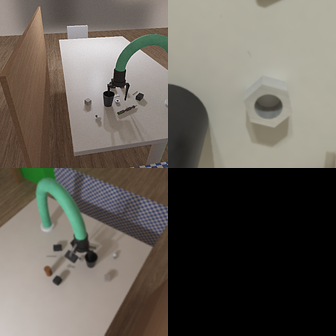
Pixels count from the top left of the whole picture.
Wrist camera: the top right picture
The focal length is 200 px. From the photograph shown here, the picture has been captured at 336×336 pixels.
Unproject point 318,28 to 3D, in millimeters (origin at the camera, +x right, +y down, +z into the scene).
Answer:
(38, -31, 106)

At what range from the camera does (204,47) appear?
11.6cm

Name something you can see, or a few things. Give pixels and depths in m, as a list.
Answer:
- nut (265, 112): 0.123 m

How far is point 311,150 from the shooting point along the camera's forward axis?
0.142m

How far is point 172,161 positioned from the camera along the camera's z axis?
0.268ft

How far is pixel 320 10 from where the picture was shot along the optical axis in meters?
0.102

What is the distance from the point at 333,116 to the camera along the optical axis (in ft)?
0.423

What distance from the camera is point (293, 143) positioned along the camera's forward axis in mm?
141

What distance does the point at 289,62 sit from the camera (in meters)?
0.116

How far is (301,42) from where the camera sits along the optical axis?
11.0 cm

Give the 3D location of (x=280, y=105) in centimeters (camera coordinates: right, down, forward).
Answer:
(1.8, 1.3, 12.3)
